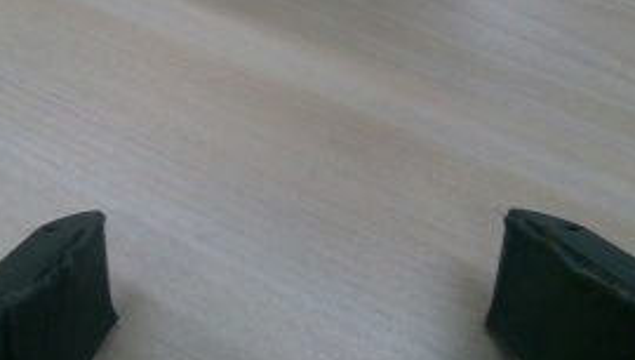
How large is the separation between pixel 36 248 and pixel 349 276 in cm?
6.3

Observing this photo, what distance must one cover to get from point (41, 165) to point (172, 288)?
46 mm

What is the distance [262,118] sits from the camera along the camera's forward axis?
0.128m

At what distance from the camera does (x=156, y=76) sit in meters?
0.132

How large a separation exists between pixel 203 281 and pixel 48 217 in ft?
0.128

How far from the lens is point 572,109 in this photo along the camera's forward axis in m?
0.140

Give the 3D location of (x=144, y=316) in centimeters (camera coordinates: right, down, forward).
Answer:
(-3.5, 2.8, 10.0)

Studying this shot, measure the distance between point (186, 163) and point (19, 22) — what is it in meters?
0.070

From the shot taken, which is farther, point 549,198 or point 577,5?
point 577,5

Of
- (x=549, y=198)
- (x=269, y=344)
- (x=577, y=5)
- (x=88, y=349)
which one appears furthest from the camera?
(x=577, y=5)

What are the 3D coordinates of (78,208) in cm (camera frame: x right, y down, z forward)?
(-5.4, 0.6, 11.0)

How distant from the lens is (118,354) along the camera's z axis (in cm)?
9.5

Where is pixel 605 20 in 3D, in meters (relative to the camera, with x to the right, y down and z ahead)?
(0.081, -0.045, 0.159)

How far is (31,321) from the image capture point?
0.196 ft

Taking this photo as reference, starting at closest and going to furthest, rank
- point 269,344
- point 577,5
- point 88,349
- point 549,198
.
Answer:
point 88,349 → point 269,344 → point 549,198 → point 577,5

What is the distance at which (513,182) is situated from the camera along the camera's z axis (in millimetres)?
126

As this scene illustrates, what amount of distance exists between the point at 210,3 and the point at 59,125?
0.057m

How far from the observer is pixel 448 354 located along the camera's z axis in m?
0.104

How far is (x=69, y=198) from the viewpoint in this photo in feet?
0.364

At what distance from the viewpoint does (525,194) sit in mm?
125

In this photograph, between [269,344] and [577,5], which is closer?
[269,344]

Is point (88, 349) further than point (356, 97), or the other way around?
point (356, 97)
